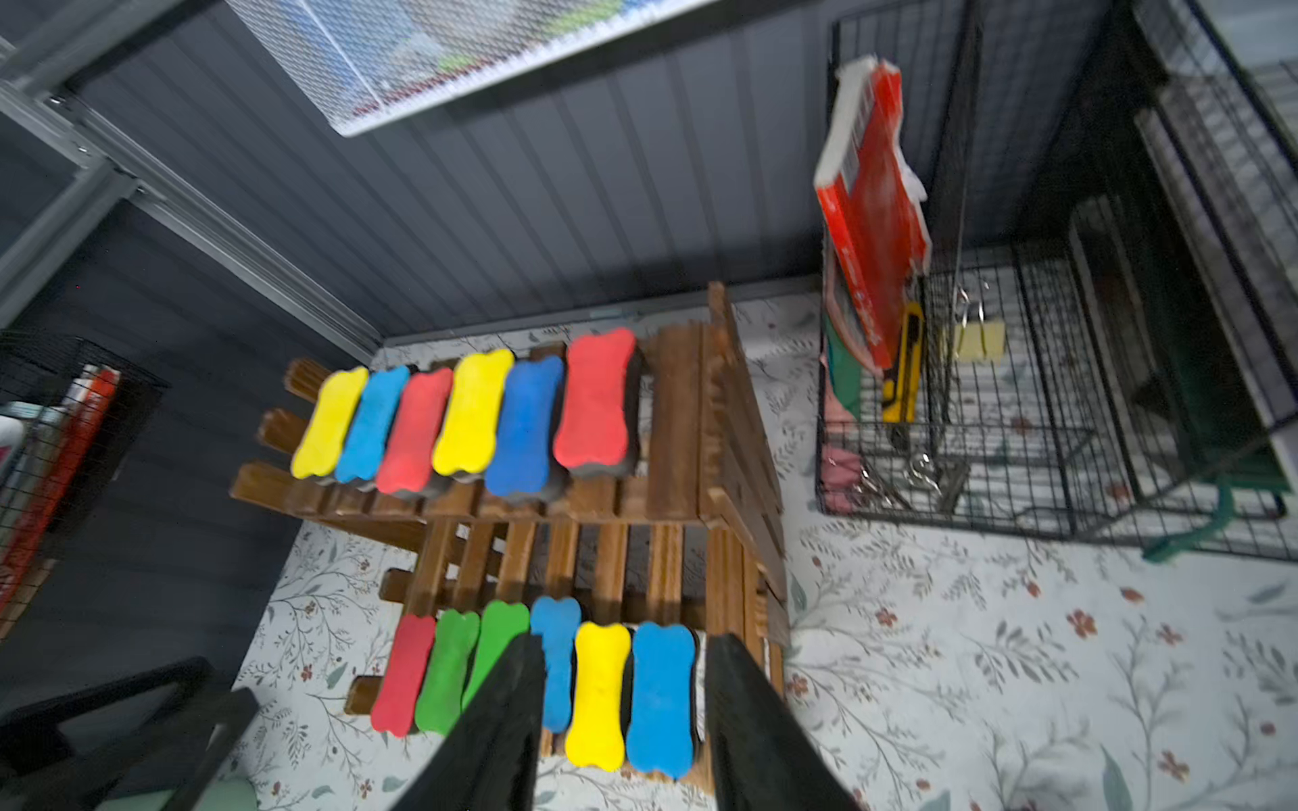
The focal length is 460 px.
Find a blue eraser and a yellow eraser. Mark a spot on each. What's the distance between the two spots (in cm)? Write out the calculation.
Blue eraser: at (660, 736), depth ≈ 25.9 cm
Yellow eraser: at (597, 747), depth ≈ 26.7 cm
Gap in the image plane ≈ 3.8 cm
Depth gap = 26.7 - 25.9 = 0.8 cm
Total distance = sqrt(gap in the image plane^2 + depth gap^2) = sqrt(3.8^2 + 0.8^2) = 3.9 cm
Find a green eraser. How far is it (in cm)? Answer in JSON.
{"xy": [457, 626], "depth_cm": 33.2}
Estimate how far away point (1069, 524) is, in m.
0.368
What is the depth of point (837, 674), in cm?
38.0
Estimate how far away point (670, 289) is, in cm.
62.4
